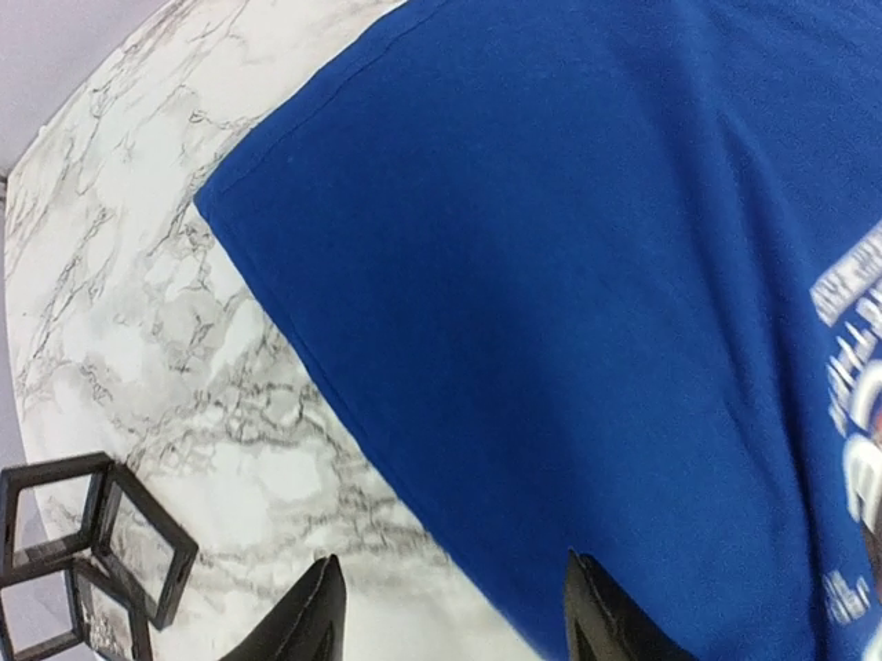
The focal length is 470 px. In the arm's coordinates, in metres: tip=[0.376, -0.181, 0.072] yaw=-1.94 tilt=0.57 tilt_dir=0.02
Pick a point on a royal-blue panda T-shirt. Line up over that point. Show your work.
Royal-blue panda T-shirt: at (558, 241)
Going straight down, the gripper lands at: (497, 508)
Error right in the picture ≈ 0.024 m
Error up in the picture ≈ 0.092 m
Picture right, in the arm's axes = (cos(yaw), sin(yaw)) = (cos(-1.94), sin(-1.94)) = (-0.361, -0.933)
Picture up, in the arm's axes = (-sin(yaw), cos(yaw)) = (0.933, -0.361)
Move = error right · picture right + error up · picture up = 0.024 · (-0.361, -0.933) + 0.092 · (0.933, -0.361) = (0.077, -0.056) m
New position = tip + move = (0.376, -0.181) + (0.077, -0.056) = (0.453, -0.237) m
Length of the move = √(0.077² + (-0.056)²) = 0.095 m
Lined up already (within 0.02 m)? 0.095 ≥ 0.02, so no
